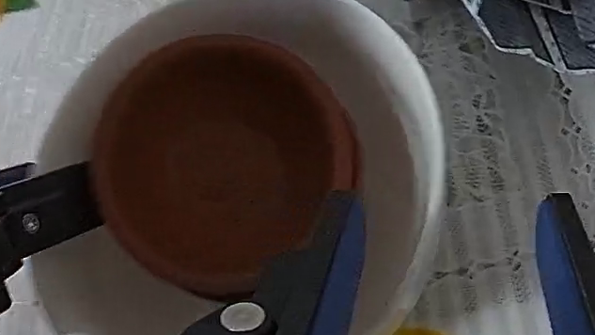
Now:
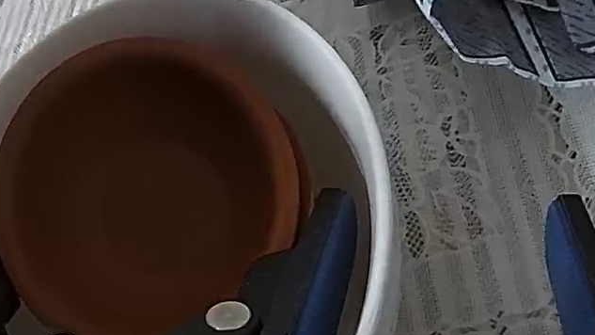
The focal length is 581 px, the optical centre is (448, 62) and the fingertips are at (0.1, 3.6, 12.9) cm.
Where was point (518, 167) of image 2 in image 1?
[534, 137]
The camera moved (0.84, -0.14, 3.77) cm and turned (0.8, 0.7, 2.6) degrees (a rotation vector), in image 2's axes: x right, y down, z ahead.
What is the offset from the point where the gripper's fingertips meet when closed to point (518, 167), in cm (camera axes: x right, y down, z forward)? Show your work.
Match in image 1: (534, 137)
Lens distortion: small
Without the rotation = (534, 137) rotated by (-0.8, -0.7, -2.6) degrees = (530, 141)
Parallax in y = 141 - 167 = -26 px
Pixels from centre = 141 - 62 = 79 px
Depth = (focal length * move down - pixels from centre * move ahead) / parallax = (581 * (-0.14) - 79 * 3.77) / (-26) = (-81.34 - 297.83) / (-26) = -379.17 / (-26) = 14.6 cm
Right of the camera = (x - centre x) * depth / focal length = (518 - 448) * 14.6 / 581 = 1.8 cm
Down from the camera = (y - centre y) * depth / focal length = (167 - 62) * 14.6 / 581 = 2.6 cm
Offset = (right, down, depth) - fingertips = (1.8, 2.6, 14.6) - (0.1, 3.6, 12.9) = (1.7, -1.0, 1.7) cm
Between the fingers? no
